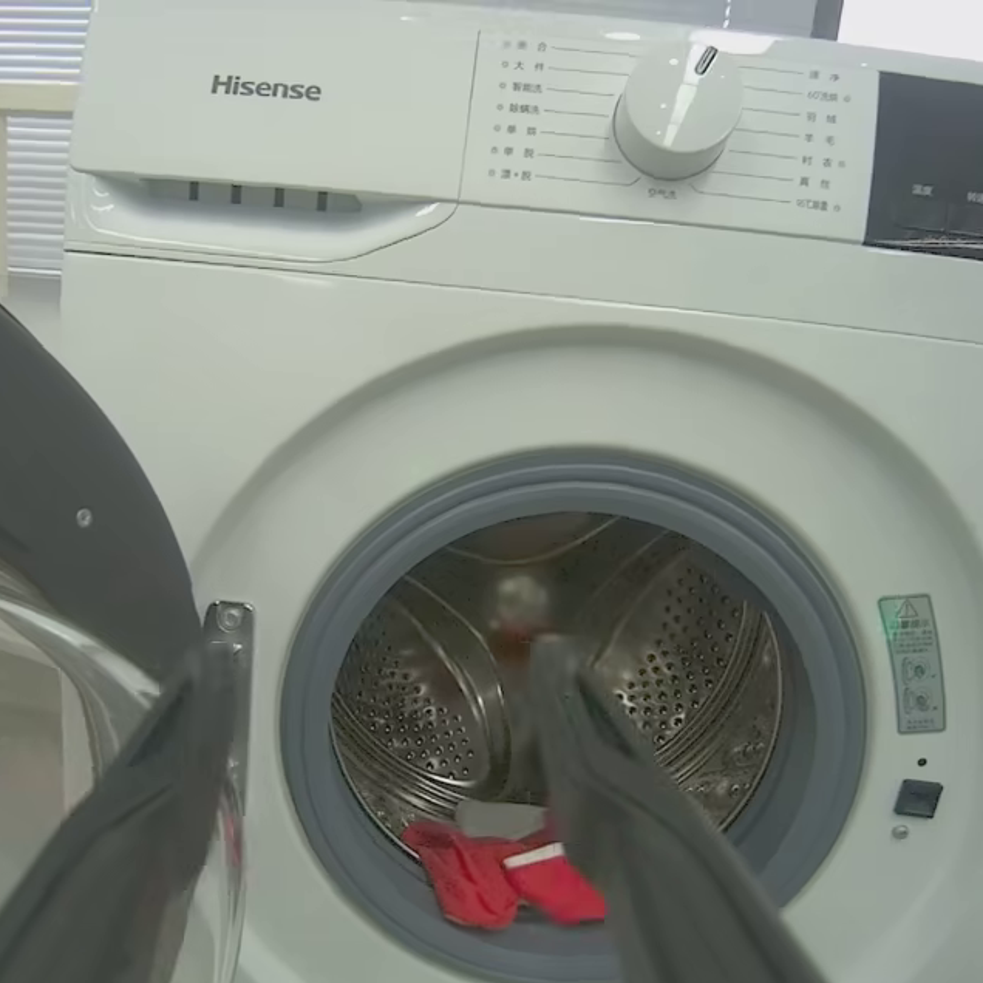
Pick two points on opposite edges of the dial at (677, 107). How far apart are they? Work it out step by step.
Physical span ≈ 5.4 cm
Edges: (626, 80), (728, 135)
Span in the image = √((728 - 626)² + (135 - 80)²) = 116 px
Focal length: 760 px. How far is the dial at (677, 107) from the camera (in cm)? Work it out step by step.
Depth = focal length × physical span / span in the image = 760 × 5.4 / 116 = 35.4 cm
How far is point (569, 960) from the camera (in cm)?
46.6
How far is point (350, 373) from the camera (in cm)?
38.5
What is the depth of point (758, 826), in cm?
46.4
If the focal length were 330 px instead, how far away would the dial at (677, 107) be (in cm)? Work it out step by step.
Depth = focal length × physical span / span in the image = 330 × 5.4 / 116 = 15.4 cm
